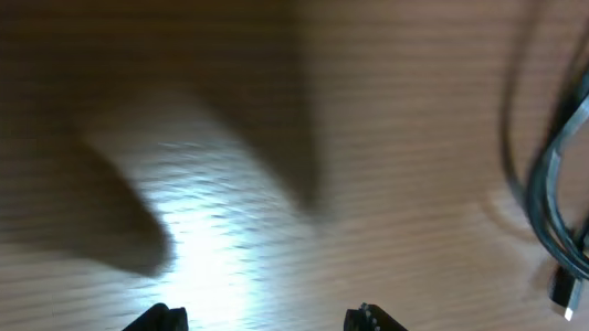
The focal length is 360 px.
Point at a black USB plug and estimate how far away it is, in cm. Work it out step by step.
Position in the image: (567, 287)
Edge pixels: (552, 291), (579, 296)
Span in the image = sqrt((579 - 552)^2 + (296 - 291)^2) = 27 px
Actual span ≈ 1.4 cm
Distance from the camera = focal length * actual span / span in the image = 360 * 1.4 / 27 = 18.7 cm
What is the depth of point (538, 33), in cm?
10.7
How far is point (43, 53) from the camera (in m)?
0.072
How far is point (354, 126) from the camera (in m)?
0.103
